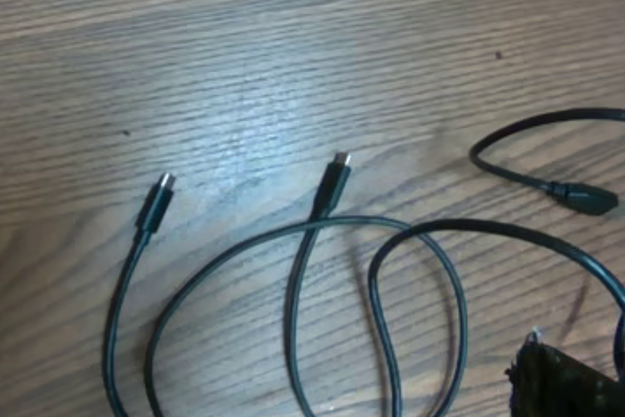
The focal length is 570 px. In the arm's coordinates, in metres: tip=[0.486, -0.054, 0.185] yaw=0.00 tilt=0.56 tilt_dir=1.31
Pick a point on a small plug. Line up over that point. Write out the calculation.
Small plug: pixel (583, 198)
Spot straight below the gripper: (180, 266)
Gap right in the picture ≈ 0.214 m
Gap up in the picture ≈ 0.035 m
Picture right, in the arm's axes = (cos(yaw), sin(yaw)) = (cos(0.00), sin(0.00)) = (1.000, 0.000)
Picture up, in the arm's axes = (-sin(yaw), cos(yaw)) = (0.000, 1.000)
Move = gap right × picture right + gap up × picture up = 0.214 × (1.000, 0.000) + 0.035 × (0.000, 1.000) = (0.214, 0.035) m
Target = tip + move = (0.486, -0.054) + (0.214, 0.035) = (0.700, -0.019) m
Distance to move = √(0.214² + 0.035²) = 0.217 m
Lined up before the move (within 0.02 m)? 0.217 ≥ 0.02, so no
